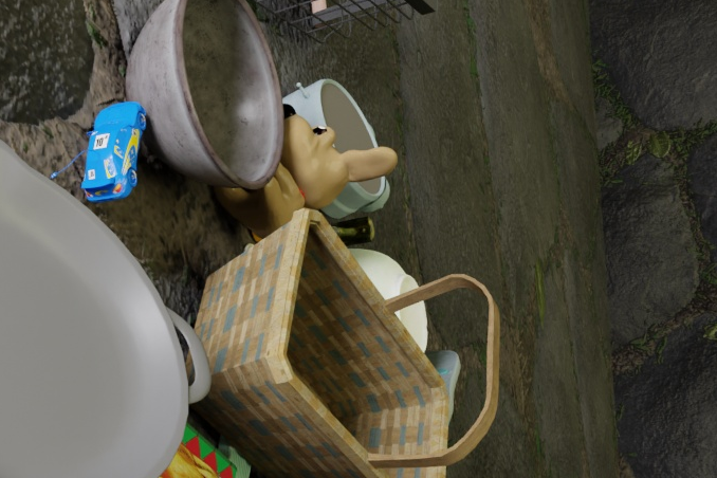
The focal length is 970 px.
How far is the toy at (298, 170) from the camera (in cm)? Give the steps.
Edges: (242, 226), (391, 148)
True span ≈ 13.3 cm
Span in the image = √((391 − 242)² + (226 − 148)²) = 168 px
Distance from the camera = focal length × true span / span in the image = 970 × 13.3 / 168 = 76.8 cm
